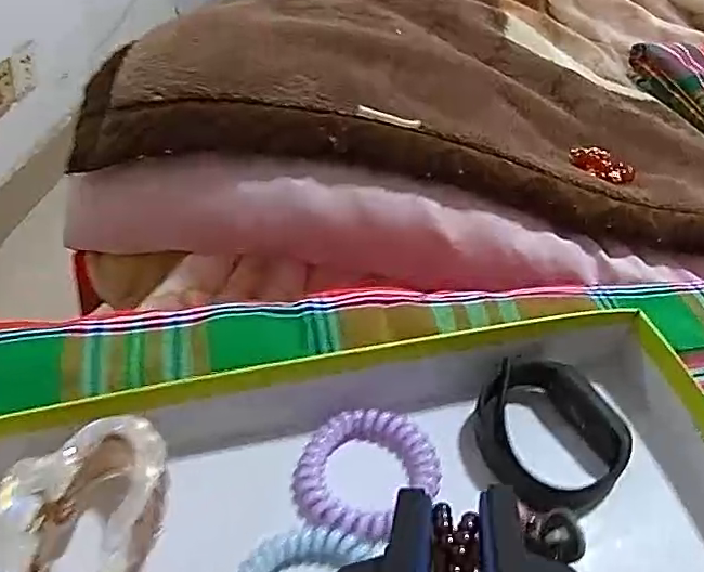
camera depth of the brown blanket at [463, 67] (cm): 49.0
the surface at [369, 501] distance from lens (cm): 23.0
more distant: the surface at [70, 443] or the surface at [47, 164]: surface at [47, 164]
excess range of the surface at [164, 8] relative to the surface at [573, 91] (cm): 96.8
